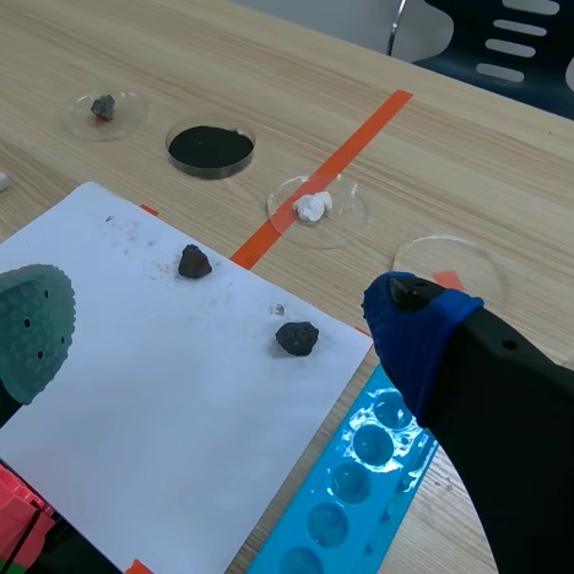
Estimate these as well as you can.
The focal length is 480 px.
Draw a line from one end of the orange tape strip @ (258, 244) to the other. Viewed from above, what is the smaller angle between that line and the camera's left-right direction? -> Approx. 56°.
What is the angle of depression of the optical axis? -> Approx. 54°.
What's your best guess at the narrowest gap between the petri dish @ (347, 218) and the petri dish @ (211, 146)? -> Approx. 3.9 cm.
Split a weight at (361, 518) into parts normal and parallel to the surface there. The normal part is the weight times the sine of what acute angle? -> Approx. 86°.
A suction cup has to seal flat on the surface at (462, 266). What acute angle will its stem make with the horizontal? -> Approx. 90°.
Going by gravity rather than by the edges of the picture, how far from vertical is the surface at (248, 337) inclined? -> Approx. 90°.
